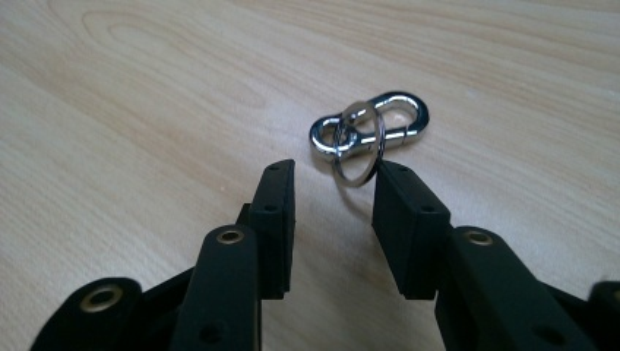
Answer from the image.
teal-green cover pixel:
Not visible
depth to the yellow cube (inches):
Can't see any yellow cube
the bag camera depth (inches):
Not in this picture
